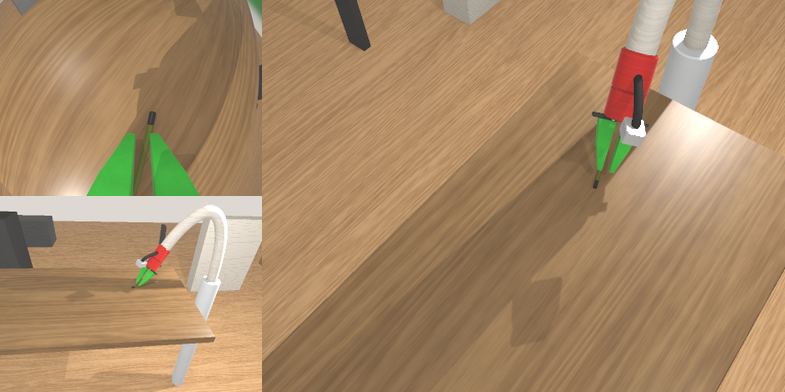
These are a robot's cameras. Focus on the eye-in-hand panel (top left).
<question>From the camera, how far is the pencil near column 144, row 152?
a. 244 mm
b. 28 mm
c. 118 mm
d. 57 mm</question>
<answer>c</answer>
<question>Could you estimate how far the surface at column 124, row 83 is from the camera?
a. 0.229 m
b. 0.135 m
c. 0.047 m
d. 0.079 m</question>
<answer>b</answer>
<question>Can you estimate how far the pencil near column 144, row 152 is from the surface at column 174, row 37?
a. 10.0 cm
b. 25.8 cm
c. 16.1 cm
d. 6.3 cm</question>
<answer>c</answer>
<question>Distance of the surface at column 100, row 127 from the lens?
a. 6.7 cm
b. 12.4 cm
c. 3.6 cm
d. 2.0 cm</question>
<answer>b</answer>
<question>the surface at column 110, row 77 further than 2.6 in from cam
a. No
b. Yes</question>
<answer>b</answer>
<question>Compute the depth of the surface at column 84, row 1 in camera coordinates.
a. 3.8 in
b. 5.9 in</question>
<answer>b</answer>
